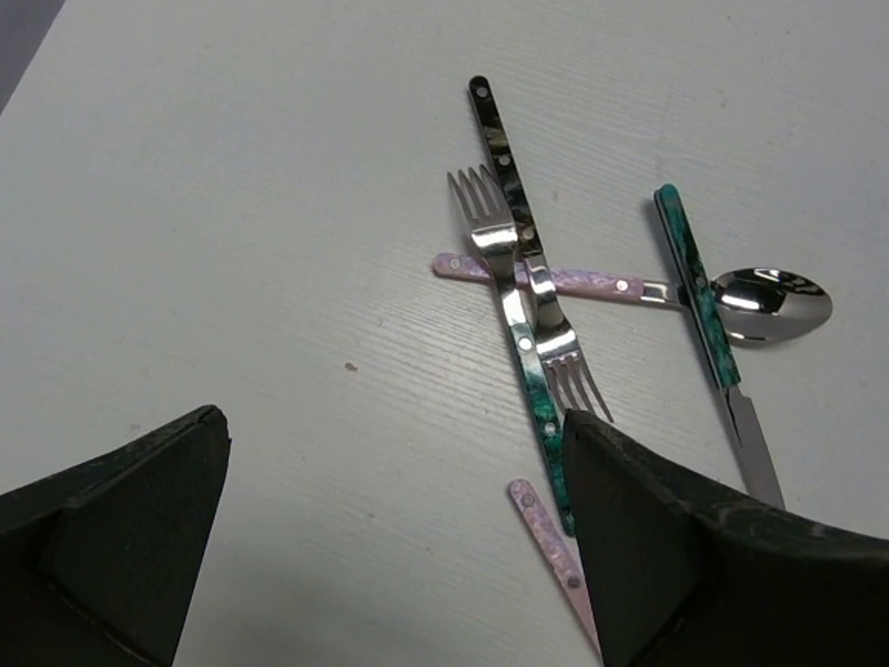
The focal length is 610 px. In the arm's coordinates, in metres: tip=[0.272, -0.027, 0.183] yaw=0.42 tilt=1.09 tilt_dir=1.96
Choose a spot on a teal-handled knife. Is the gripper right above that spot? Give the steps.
Teal-handled knife: at (757, 471)
Where the gripper would land: (387, 454)
Gap right in the image ≈ 0.196 m
Gap up in the image ≈ -0.008 m
Image right, in the arm's axes = (cos(yaw), sin(yaw)) = (cos(0.42), sin(0.42)) = (0.913, 0.408)
Image up, in the arm's axes = (-sin(yaw), cos(yaw)) = (-0.408, 0.913)
Move = gap right × image right + gap up × image up = 0.196 × (0.913, 0.408) + (-0.008) × (-0.408, 0.913) = (0.182, 0.073) m
Goal = tip + move = (0.272, -0.027) + (0.182, 0.073) = (0.454, 0.046) m
Length of the move = √(0.182² + 0.073²) = 0.196 m
Lined up (within 0.02 m)? 0.196 ≥ 0.02, so no
